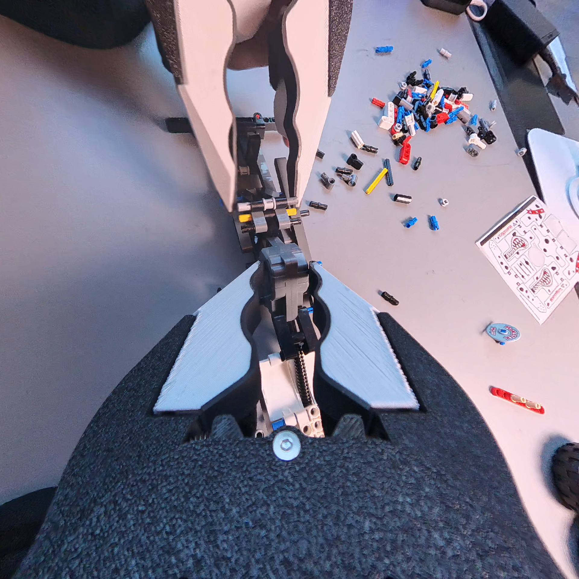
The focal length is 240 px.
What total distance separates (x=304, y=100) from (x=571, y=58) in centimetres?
66.0

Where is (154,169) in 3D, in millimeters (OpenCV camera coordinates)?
(-108, -96, 195)

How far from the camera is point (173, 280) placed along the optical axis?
17.7 centimetres

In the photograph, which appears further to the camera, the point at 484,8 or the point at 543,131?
the point at 484,8

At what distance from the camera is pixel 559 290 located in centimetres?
27.0

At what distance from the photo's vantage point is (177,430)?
0.06 m

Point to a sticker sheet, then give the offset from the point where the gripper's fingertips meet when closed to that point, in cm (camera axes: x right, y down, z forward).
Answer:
(529, 257), offset (26.9, -2.2, 11.9)

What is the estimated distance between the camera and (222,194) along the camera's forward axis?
0.489ft

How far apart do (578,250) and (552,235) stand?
0.04 meters

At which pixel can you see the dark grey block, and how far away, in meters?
[283,275], 0.142 meters

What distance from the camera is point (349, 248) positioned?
0.22 metres

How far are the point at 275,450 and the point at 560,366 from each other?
34.1 cm

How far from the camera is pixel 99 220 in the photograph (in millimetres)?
175

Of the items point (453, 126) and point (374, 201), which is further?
point (453, 126)

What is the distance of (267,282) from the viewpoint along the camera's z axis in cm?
15.2

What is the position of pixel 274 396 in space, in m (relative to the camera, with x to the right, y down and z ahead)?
(-0.010, 0.074, 0.167)

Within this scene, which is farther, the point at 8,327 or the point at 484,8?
the point at 484,8

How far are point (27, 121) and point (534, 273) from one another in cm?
48.4

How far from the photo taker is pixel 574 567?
19.5cm
